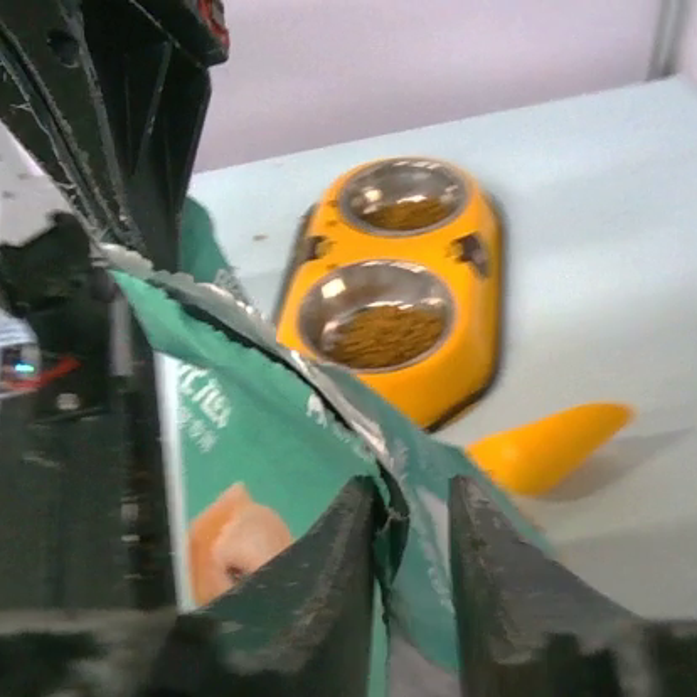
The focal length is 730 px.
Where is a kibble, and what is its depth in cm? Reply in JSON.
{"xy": [383, 335], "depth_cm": 64.8}
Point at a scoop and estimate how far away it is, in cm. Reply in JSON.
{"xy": [527, 455], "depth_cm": 52.2}
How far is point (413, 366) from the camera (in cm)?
59.2
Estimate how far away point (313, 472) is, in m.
0.212
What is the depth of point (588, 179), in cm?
82.2
